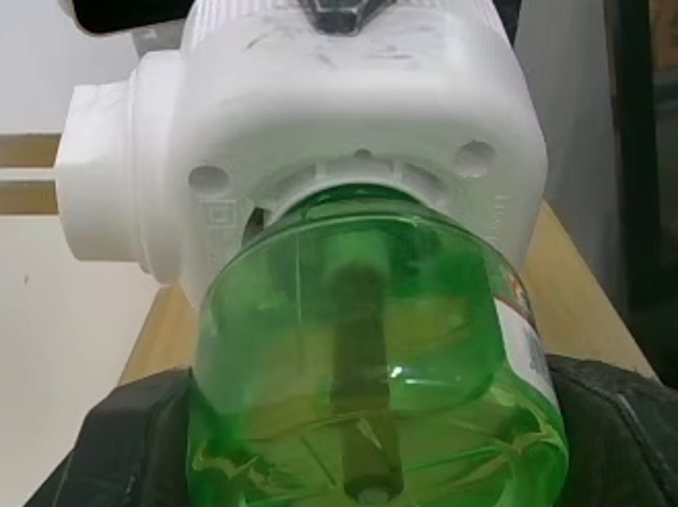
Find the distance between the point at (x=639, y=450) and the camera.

Around 7.4 cm.

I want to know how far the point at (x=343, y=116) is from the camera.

Around 10.1 cm.

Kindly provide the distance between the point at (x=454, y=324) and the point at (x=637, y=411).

Around 2.1 cm.

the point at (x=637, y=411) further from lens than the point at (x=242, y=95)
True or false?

False.

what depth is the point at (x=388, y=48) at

Around 10.5 cm.

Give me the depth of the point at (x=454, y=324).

Around 8.9 cm.

